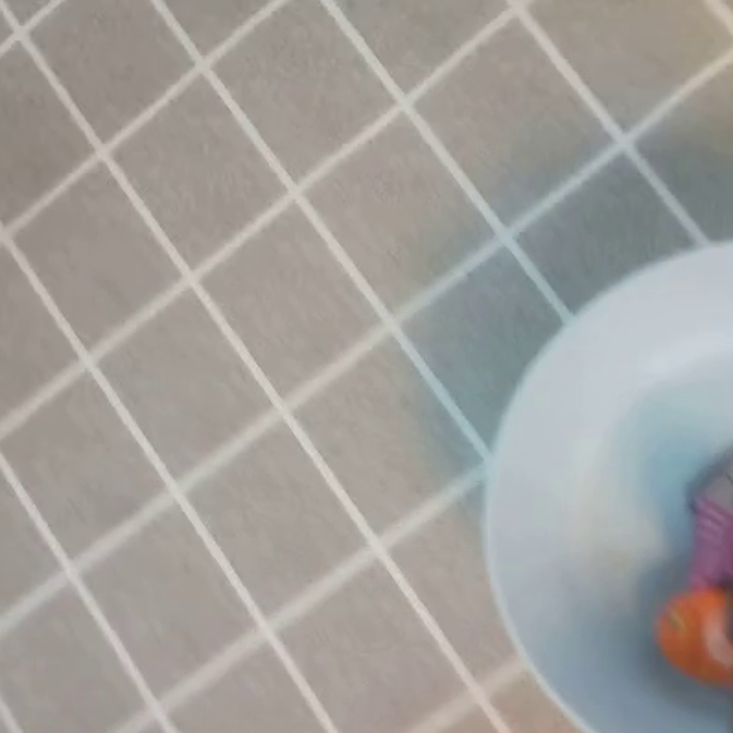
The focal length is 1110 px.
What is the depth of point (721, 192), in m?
0.287
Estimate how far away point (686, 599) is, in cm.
26.7
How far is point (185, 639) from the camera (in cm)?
31.1
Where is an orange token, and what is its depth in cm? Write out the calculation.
Pixel: (693, 623)
Edges: (690, 590), (699, 678)
Span in pixels = sqrt((699 - 690)**2 + (678 - 590)**2) = 88 px
Real span ~ 2.1 cm
Depth = focal length * real span / span in pixels = 1110 * 2.1 / 88 = 26.5 cm
